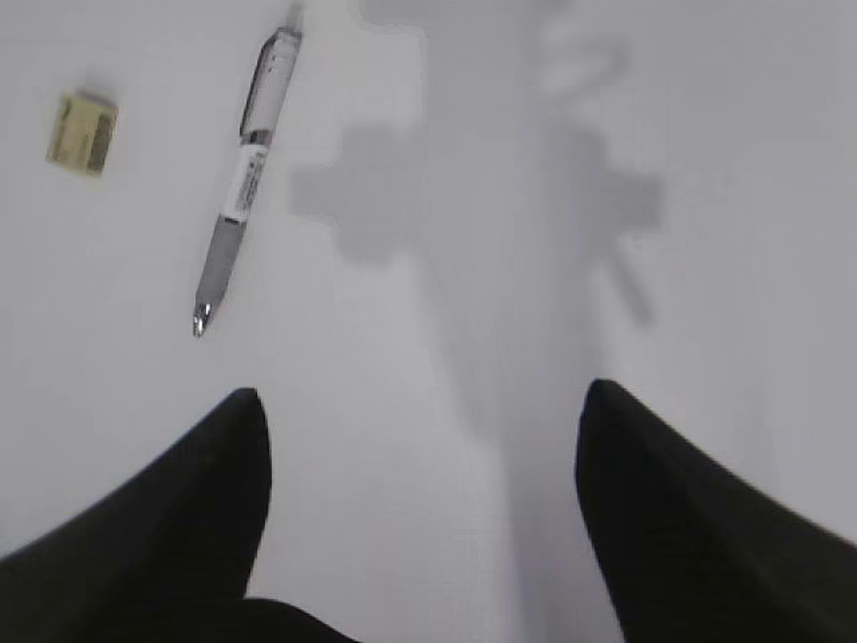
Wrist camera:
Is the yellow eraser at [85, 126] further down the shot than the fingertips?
No.
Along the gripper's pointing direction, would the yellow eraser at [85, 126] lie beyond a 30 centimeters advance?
No
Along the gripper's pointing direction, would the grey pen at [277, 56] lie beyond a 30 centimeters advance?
No
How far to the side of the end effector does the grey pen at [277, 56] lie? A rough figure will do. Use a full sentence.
The lateral offset of the grey pen at [277, 56] from the gripper fingertips is 0.06 meters left.
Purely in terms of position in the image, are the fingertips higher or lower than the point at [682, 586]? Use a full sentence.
The fingertips are higher in the image.
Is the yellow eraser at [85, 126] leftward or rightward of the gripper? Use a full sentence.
With the gripper as reference, the yellow eraser at [85, 126] sits to the left.
